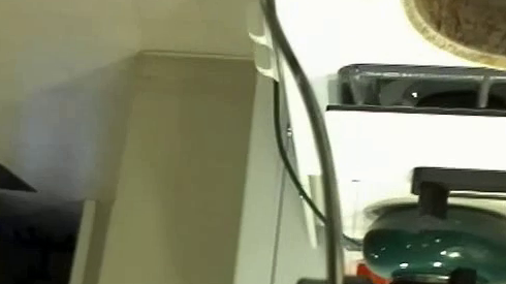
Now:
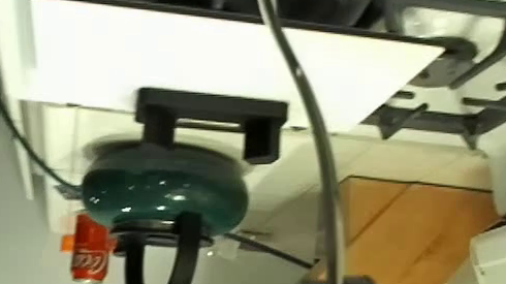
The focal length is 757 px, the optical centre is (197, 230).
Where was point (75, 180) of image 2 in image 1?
[357, 235]
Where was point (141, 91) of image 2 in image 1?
[416, 170]
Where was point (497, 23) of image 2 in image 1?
out of view
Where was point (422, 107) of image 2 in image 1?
out of view
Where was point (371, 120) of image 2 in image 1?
out of view
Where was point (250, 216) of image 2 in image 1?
out of view
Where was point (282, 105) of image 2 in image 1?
out of view
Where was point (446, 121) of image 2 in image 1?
out of view
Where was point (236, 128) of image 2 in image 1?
out of view
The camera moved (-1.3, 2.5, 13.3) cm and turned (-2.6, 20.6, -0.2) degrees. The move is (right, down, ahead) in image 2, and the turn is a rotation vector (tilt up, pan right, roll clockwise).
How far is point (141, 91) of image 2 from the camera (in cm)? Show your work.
Same point in image 1: (416, 170)
Lens distortion: small
Corrected for the turn = (416, 170) rotated by (2.6, -20.6, 0.2) degrees = (138, 138)
Disparity in y = 138 − 91 = 47 px
Pixels from centre = 138 − 230 = -92 px
Depth = (focal length × move down − pixels from centre × move ahead) / disparity = (757 × 2.5 − (-92) × 13.3) / 47 = (1892.5 − (-1223.6)) / 47 = 3116.1 / 47 = 66.3 cm
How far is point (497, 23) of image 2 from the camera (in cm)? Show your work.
Same point in image 1: out of view, so can't triangulate
Estimated depth ≈ 58.5 cm
